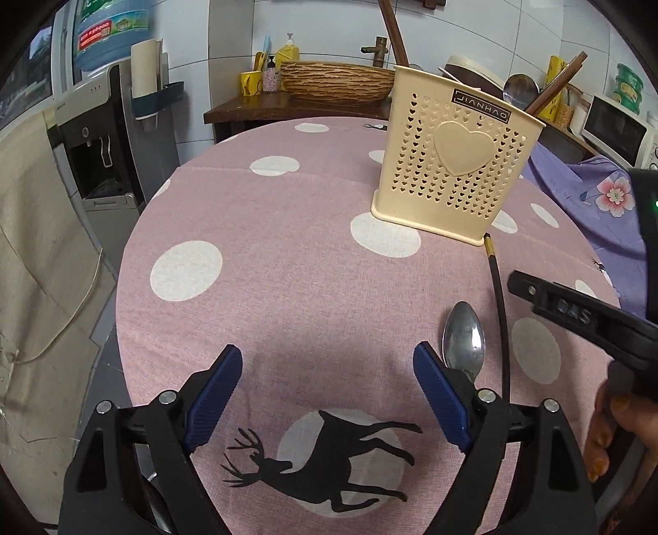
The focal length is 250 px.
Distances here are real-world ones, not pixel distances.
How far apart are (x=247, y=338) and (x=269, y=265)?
0.07 metres

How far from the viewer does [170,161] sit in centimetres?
72.1

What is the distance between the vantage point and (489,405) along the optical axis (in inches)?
2.51

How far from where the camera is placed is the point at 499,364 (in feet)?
0.51

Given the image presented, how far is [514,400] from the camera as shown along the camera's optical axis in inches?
5.30

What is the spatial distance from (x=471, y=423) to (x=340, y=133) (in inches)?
19.92

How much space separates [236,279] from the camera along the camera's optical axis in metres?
0.19

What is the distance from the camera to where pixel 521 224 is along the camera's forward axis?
29.7 centimetres

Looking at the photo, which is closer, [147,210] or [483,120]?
[483,120]

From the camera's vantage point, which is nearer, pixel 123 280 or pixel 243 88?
pixel 123 280

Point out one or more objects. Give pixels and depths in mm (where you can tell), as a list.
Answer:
- black chopstick [500,313]: 187 mm
- cream utensil caddy [452,165]: 191 mm
- steel spoon [463,342]: 153 mm
- water dispenser [103,136]
- woven basin [337,80]: 555 mm
- pink dotted tablecloth [288,268]: 204 mm

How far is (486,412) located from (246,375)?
0.13 metres

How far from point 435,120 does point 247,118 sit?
2.139ft

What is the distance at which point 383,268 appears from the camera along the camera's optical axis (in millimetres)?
211

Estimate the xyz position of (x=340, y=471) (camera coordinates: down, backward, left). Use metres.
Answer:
(0.108, -0.109, -0.007)

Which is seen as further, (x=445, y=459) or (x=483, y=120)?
(x=483, y=120)

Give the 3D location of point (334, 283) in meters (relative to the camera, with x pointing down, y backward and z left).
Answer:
(0.005, -0.197, -0.005)

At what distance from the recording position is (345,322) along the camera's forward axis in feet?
0.57
